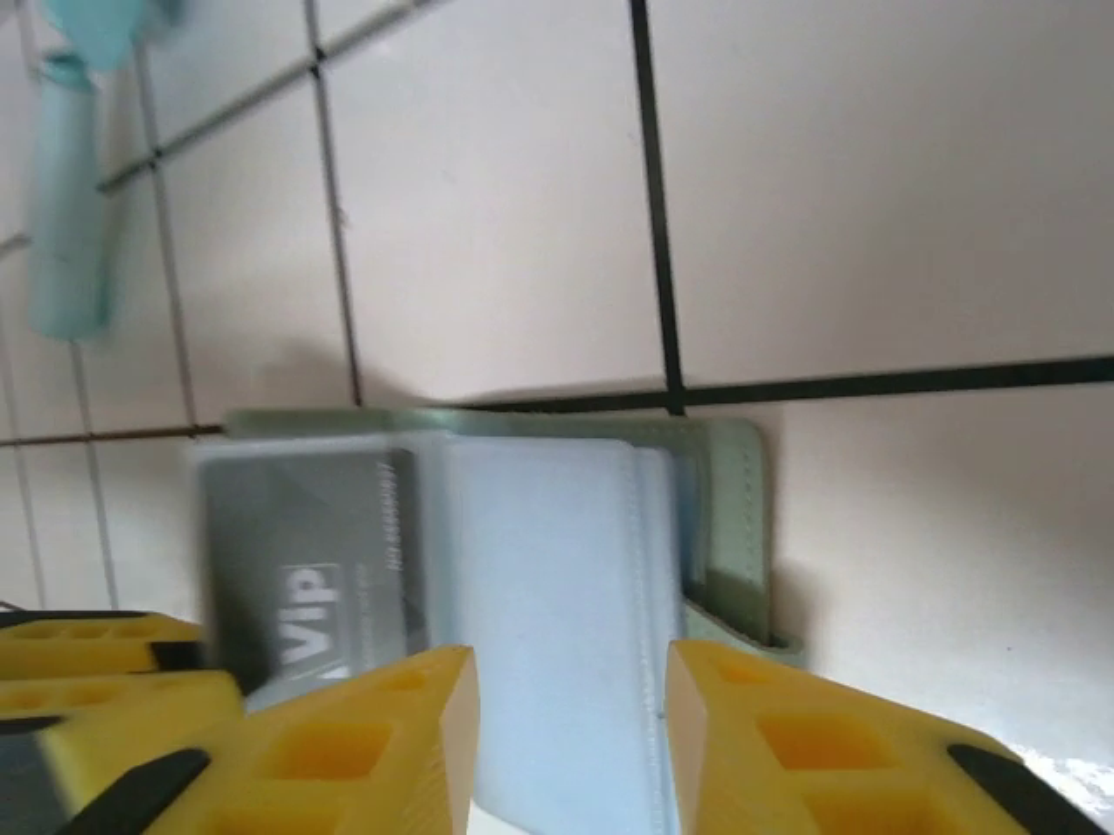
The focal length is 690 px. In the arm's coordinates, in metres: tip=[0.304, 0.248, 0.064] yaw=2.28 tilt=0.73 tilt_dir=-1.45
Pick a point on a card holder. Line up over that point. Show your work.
Card holder: at (742, 507)
Going straight down, the gripper lands at: (727, 580)
Error right in the picture ≈ 0.004 m
Error up in the picture ≈ 0.015 m
Picture right, in the arm's axes = (cos(yaw), sin(yaw)) = (cos(2.28), sin(2.28)) = (-0.651, 0.759)
Picture up, in the arm's axes = (-sin(yaw), cos(yaw)) = (-0.759, -0.651)
Move = error right × picture right + error up × picture up = 0.004 × (-0.651, 0.759) + 0.015 × (-0.759, -0.651) = (-0.014, -0.007) m
Goal = tip + move = (0.304, 0.248) + (-0.014, -0.007) = (0.290, 0.241) m
Distance to move = √((-0.014)² + (-0.007)²) = 0.016 m
Already lined up (within 0.02 m)? 0.016 < 0.02, so yes
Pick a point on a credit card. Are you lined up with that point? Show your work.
Credit card: at (314, 590)
Going straight down, the gripper lands at: (727, 580)
Error right in the picture ≈ -0.098 m
Error up in the picture ≈ -0.012 m
Picture right, in the arm's axes = (cos(yaw), sin(yaw)) = (cos(2.28), sin(2.28)) = (-0.651, 0.759)
Picture up, in the arm's axes = (-sin(yaw), cos(yaw)) = (-0.759, -0.651)
Move = error right × picture right + error up × picture up = -0.098 × (-0.651, 0.759) + (-0.012) × (-0.759, -0.651) = (0.073, -0.067) m
Goal = tip + move = (0.304, 0.248) + (0.073, -0.067) = (0.377, 0.181) m
Distance to move = √(0.073² + (-0.067)²) = 0.099 m
Lined up (within 0.02 m)? 0.099 ≥ 0.02, so no
